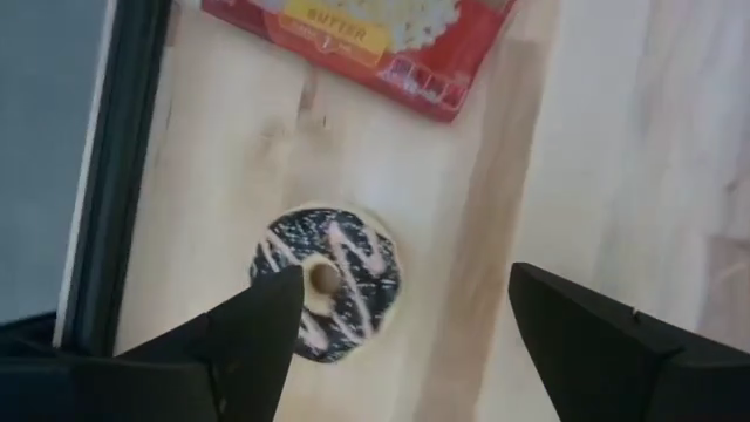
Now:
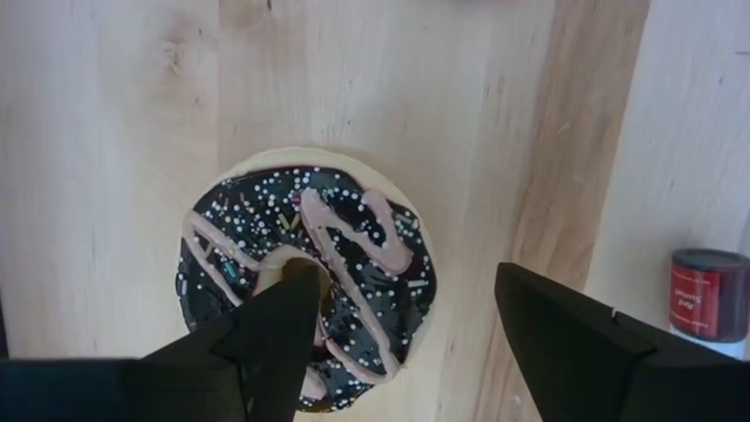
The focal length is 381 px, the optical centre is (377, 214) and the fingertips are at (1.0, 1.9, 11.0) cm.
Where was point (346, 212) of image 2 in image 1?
[352, 236]
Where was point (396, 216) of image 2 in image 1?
[380, 242]
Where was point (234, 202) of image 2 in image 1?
[292, 224]
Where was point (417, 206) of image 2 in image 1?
[394, 240]
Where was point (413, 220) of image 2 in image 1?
[389, 245]
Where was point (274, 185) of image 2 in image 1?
[315, 218]
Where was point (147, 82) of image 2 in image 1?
[247, 156]
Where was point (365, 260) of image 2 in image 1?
[359, 264]
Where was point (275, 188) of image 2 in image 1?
[316, 219]
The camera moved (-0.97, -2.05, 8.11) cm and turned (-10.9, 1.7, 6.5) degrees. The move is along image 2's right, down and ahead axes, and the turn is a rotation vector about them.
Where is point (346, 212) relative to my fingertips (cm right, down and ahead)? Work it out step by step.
Same point in image 1: (352, 236)
Lens distortion: small
With the camera's turn undone = (352, 236) rotated by (10.9, -1.7, -6.5) degrees = (339, 167)
Disparity in y = 167 − 212 = -45 px
Pixels from centre = 167 − 214 = -47 px
Depth = (focal length × move down − pixels from centre × move ahead) ÷ disparity = (381 × (-2.05) − (-47) × 8.11) ÷ (-45) = (-781.05 − (-381.17)) ÷ (-45) = -399.88 ÷ (-45) = 8.9 cm
Right of the camera = (x − centre x) × depth ÷ focal length = (346 − 377) × 8.9 ÷ 381 = -0.7 cm
Down from the camera = (y − centre y) × depth ÷ focal length = (212 − 214) × 8.9 ÷ 381 = 0.0 cm
Offset = (right, down, depth) − fingertips = (-0.7, 0.0, 8.9) − (1.0, 1.9, 11.0) = (-1.7, -1.9, -2.1) cm
Between the fingers? no
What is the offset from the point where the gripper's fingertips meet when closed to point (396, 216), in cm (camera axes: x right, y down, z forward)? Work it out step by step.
Same point in image 1: (380, 242)
Lens distortion: small
With the camera's turn undone = (380, 242) rotated by (10.9, -1.7, -6.5) degrees = (368, 170)
Disparity in y = 170 − 216 = -46 px
Pixels from centre = 170 − 214 = -44 px
Depth = (focal length × move down − pixels from centre × move ahead) ÷ disparity = (381 × (-2.05) − (-44) × 8.11) ÷ (-46) = (-781.05 − (-356.84)) ÷ (-46) = -424.21 ÷ (-46) = 9.2 cm
Right of the camera = (x − centre x) × depth ÷ focal length = (396 − 377) × 9.2 ÷ 381 = 0.5 cm
Down from the camera = (y − centre y) × depth ÷ focal length = (216 − 214) × 9.2 ÷ 381 = 0.0 cm
Offset = (right, down, depth) − fingertips = (0.5, 0.0, 9.2) − (1.0, 1.9, 11.0) = (-0.5, -1.9, -1.8) cm
Between the fingers? no
